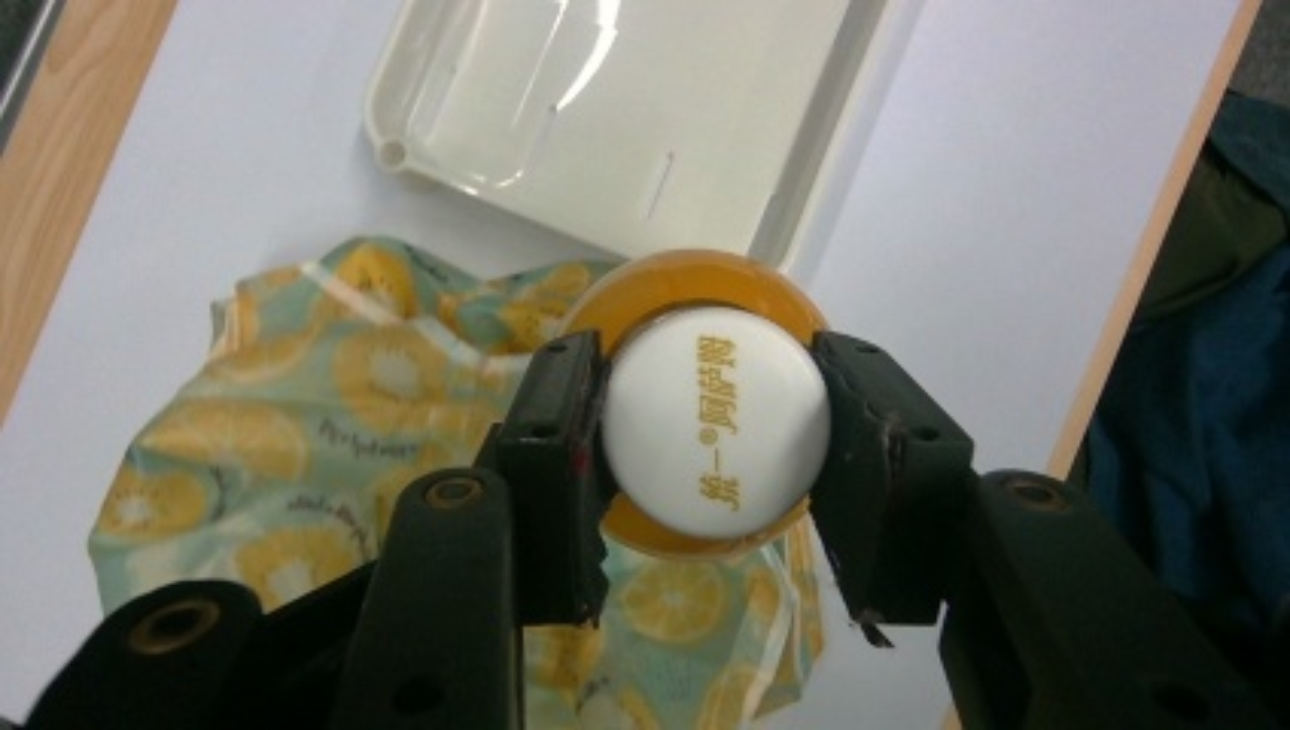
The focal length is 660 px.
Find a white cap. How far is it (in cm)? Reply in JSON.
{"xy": [713, 433], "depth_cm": 9.3}
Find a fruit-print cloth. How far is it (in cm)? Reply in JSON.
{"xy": [351, 387], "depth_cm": 24.8}
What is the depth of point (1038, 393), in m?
0.327
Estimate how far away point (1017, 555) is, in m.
0.061
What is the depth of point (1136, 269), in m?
0.328
